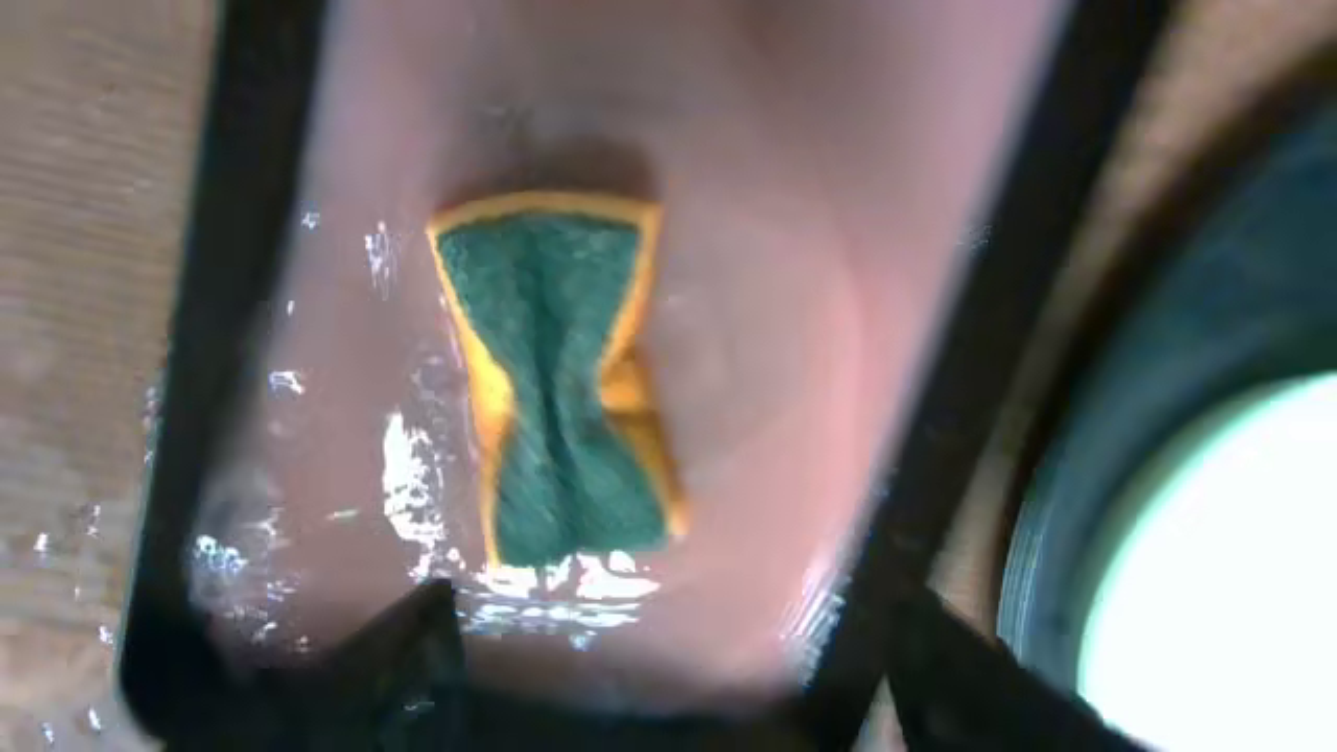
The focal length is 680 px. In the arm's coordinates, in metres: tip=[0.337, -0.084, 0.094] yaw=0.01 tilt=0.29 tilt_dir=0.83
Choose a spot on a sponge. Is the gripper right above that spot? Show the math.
Sponge: pixel (556, 377)
Where the gripper would land: (612, 443)
Gap right in the picture ≈ -0.012 m
Gap up in the picture ≈ 0.017 m
Picture right, in the arm's axes = (cos(yaw), sin(yaw)) = (cos(0.01), sin(0.01)) = (1.000, 0.010)
Picture up, in the arm's axes = (-sin(yaw), cos(yaw)) = (-0.010, 1.000)
Move = gap right × picture right + gap up × picture up = -0.012 × (1.000, 0.010) + 0.017 × (-0.010, 1.000) = (-0.012, 0.017) m
Target = tip + move = (0.337, -0.084) + (-0.012, 0.017) = (0.325, -0.067) m
Length of the move = √((-0.012)² + 0.017²) = 0.021 m
Lined up (within 0.02 m)? 0.021 ≥ 0.02, so no
